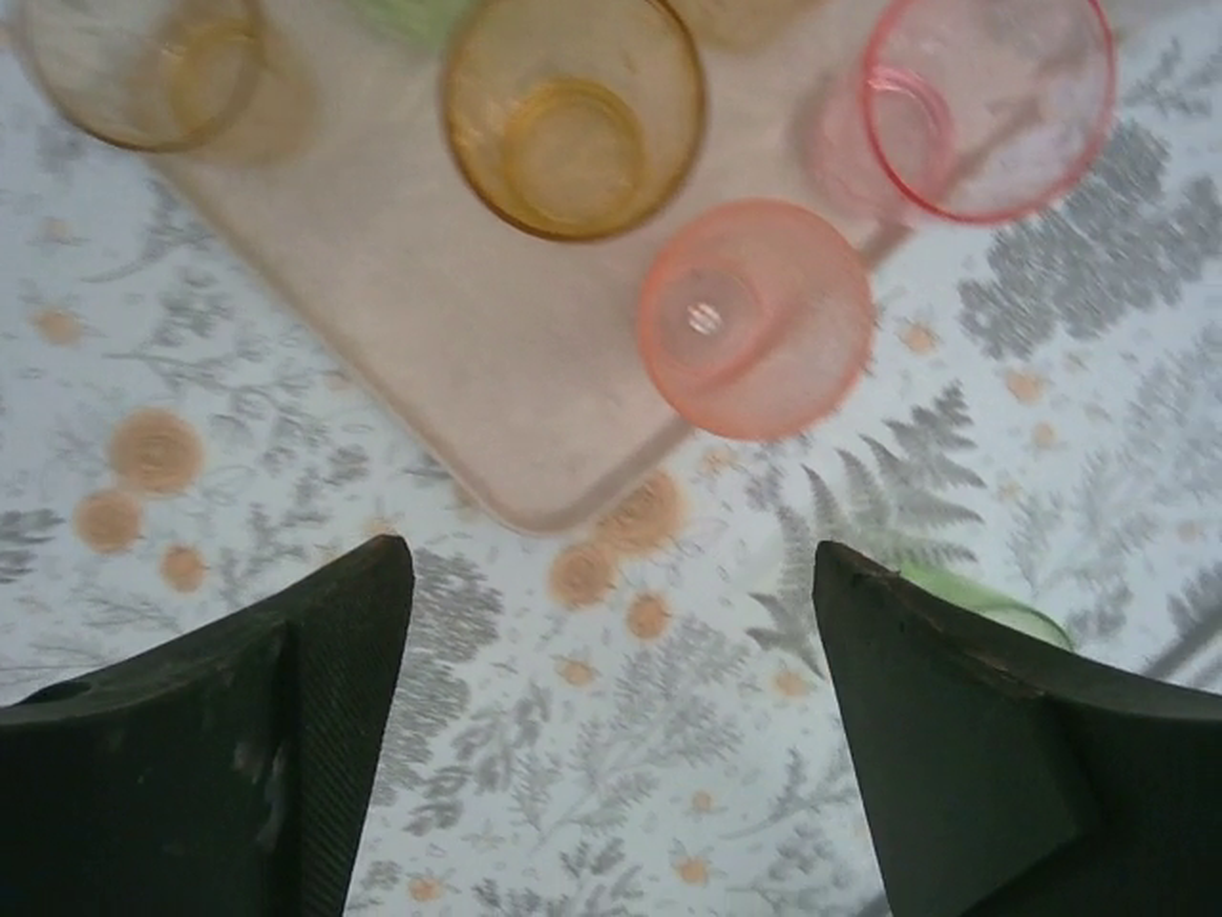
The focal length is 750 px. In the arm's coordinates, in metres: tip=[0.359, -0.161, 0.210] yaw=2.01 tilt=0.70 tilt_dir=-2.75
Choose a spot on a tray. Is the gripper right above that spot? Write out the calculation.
Tray: at (489, 333)
Spot straight below the gripper: (596, 428)
Gap right in the picture: about -0.047 m
Gap up in the picture: about 0.043 m
Picture right, in the arm's axes = (cos(yaw), sin(yaw)) = (cos(2.01), sin(2.01)) = (-0.425, 0.905)
Picture up, in the arm's axes = (-sin(yaw), cos(yaw)) = (-0.905, -0.425)
Move = gap right * picture right + gap up * picture up = -0.047 * (-0.425, 0.905) + 0.043 * (-0.905, -0.425) = (-0.019, -0.061) m
Target = tip + move = (0.359, -0.161) + (-0.019, -0.061) = (0.340, -0.222) m
Distance to move = sqrt((-0.019)^2 + (-0.061)^2) = 0.064 m
Lined up (within 0.02 m)? 0.064 >= 0.02, so no
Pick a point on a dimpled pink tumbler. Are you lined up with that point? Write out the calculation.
Dimpled pink tumbler: at (757, 306)
Spot straight below the gripper: (596, 428)
Gap right in the picture: about 0.071 m
Gap up in the picture: about 0.054 m
Picture right, in the arm's axes = (cos(yaw), sin(yaw)) = (cos(2.01), sin(2.01)) = (-0.425, 0.905)
Picture up, in the arm's axes = (-sin(yaw), cos(yaw)) = (-0.905, -0.425)
Move = gap right * picture right + gap up * picture up = 0.071 * (-0.425, 0.905) + 0.054 * (-0.905, -0.425) = (-0.079, 0.041) m
Target = tip + move = (0.359, -0.161) + (-0.079, 0.041) = (0.280, -0.120) m
Distance to move = sqrt((-0.079)^2 + 0.041^2) = 0.089 m
Lined up (within 0.02 m)? 0.089 >= 0.02, so no
